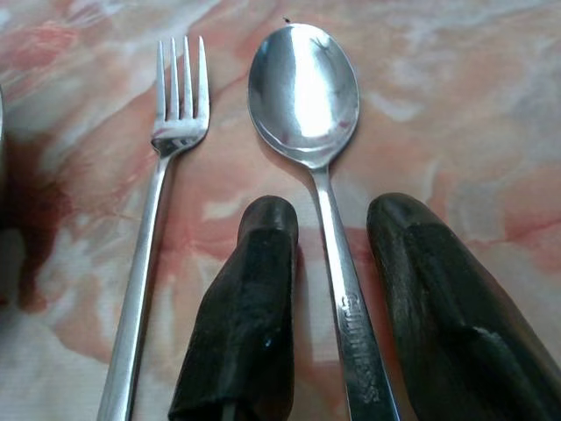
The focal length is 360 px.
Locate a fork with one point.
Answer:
(166, 159)

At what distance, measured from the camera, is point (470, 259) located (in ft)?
0.227

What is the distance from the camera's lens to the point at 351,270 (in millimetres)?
95

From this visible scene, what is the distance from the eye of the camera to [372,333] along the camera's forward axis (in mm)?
89

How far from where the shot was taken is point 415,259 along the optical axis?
69 mm

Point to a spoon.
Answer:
[308, 88]

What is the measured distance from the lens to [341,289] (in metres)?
0.092
